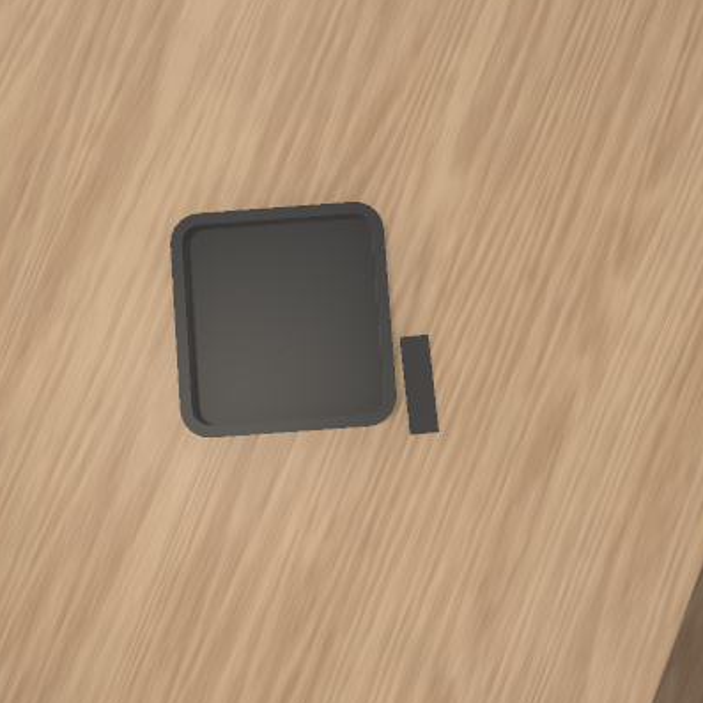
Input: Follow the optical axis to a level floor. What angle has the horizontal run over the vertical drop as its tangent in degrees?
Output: 5
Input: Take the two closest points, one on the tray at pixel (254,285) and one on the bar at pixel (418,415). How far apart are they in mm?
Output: 6
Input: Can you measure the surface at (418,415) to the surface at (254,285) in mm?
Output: 136
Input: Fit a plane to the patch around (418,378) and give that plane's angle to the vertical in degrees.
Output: 90
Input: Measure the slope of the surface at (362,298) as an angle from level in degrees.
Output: 0
